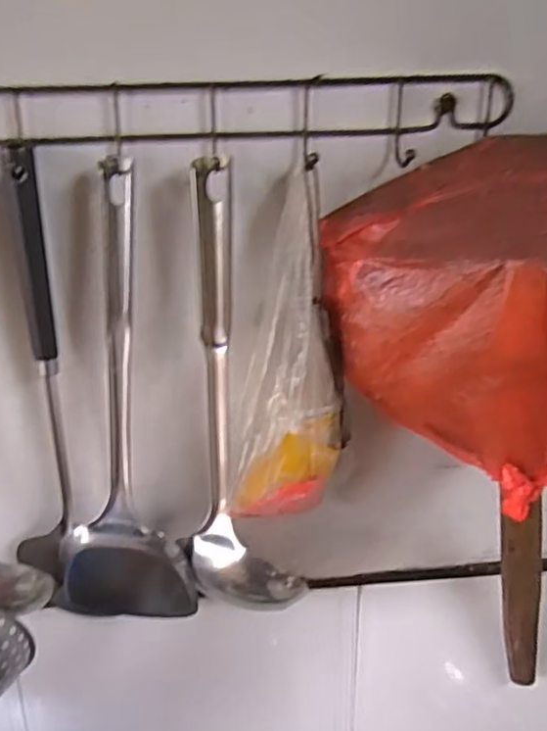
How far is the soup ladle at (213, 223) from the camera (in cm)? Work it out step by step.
Opposite edges: (196, 158), (277, 608)
True span ~ 32.7 cm
Span in the image = sqrt((277 - 196)**2 + (608 - 158)**2) = 457 px
Focal length ~ 640 px
Distance from the camera = focal length * true span / span in the image = 640 * 32.7 / 457 = 45.8 cm
